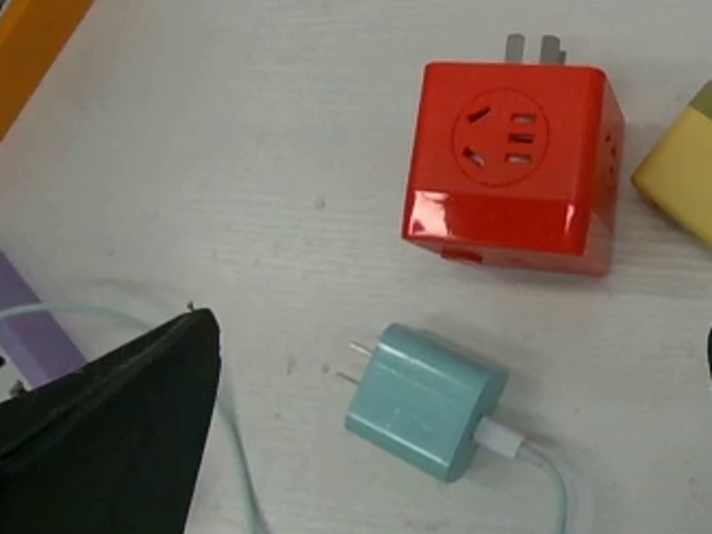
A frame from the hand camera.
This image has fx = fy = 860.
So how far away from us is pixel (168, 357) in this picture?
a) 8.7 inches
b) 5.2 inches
b) 5.2 inches
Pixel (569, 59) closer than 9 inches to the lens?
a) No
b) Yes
a) No
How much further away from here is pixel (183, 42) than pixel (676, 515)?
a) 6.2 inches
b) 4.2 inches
b) 4.2 inches
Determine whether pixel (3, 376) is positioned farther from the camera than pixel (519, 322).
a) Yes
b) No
a) Yes
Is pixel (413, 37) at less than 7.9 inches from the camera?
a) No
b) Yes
a) No
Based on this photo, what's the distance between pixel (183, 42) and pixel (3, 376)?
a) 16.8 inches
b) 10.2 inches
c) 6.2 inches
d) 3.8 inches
c) 6.2 inches
